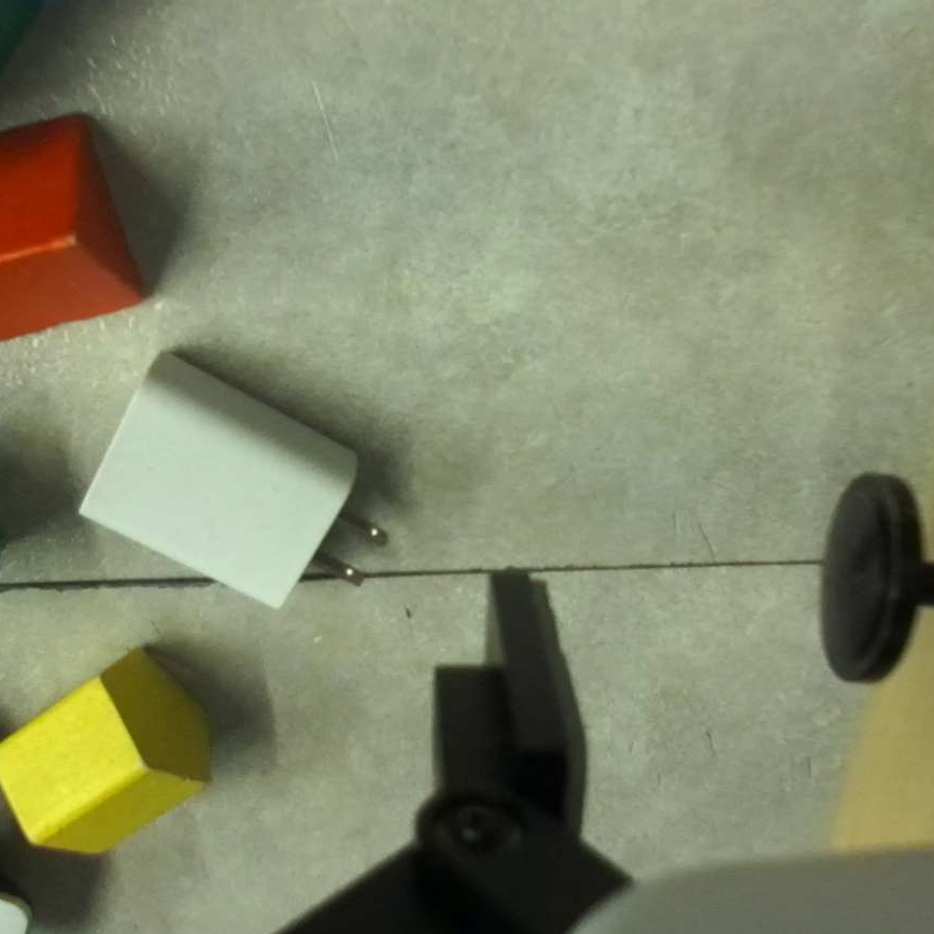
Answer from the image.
**Width across the yellow block at <107, 760>, please. Answer in centimetres.**
That'd be about 5.3 cm.

